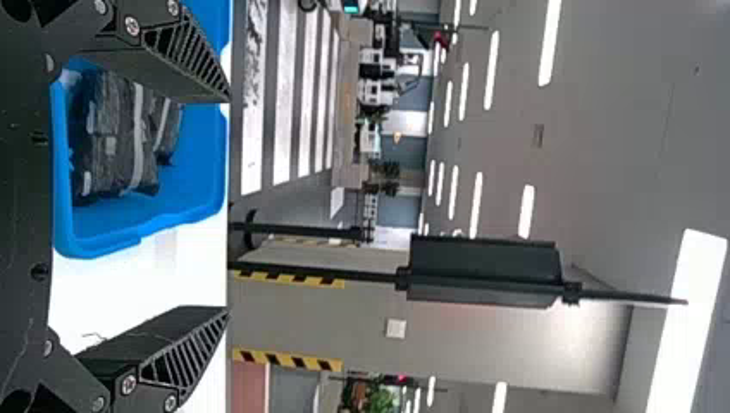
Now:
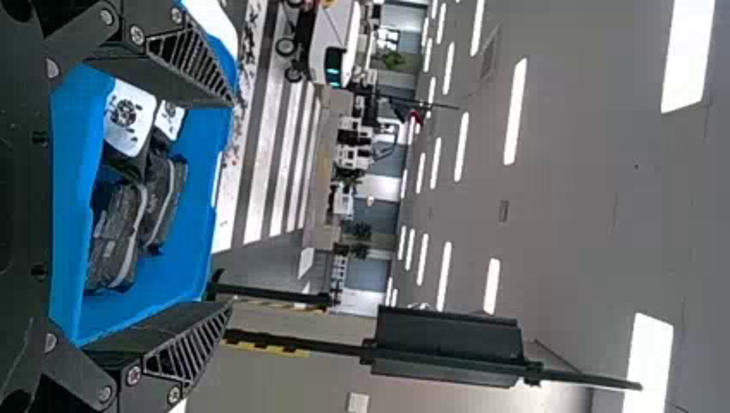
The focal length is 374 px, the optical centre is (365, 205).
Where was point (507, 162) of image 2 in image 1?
[542, 83]
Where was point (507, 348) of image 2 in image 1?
[544, 269]
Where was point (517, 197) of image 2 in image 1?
[553, 119]
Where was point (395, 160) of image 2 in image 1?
[420, 94]
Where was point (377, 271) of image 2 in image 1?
[408, 207]
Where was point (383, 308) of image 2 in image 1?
[415, 237]
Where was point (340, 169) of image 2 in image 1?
[364, 106]
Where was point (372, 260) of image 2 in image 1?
[402, 197]
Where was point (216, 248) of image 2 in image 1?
[246, 190]
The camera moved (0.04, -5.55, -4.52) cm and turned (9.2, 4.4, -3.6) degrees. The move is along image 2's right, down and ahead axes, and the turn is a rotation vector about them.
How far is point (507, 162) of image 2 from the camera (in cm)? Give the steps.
In image 1: (542, 83)
Lens distortion: small
With the camera's turn undone = (542, 83) rotated by (-9.2, -4.4, 3.6) degrees = (507, 159)
Parallax in y = 159 − 162 = -3 px, too small to triangulate
Depth by eye ≈ 451.6 cm
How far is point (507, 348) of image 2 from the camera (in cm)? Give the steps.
In image 1: (544, 269)
Lens distortion: small
With the camera's turn undone = (544, 269) rotated by (-9.2, -4.4, 3.6) degrees = (510, 340)
Parallax in y = 340 − 348 = -8 px, too small to triangulate
Depth by eye ≈ 177.6 cm
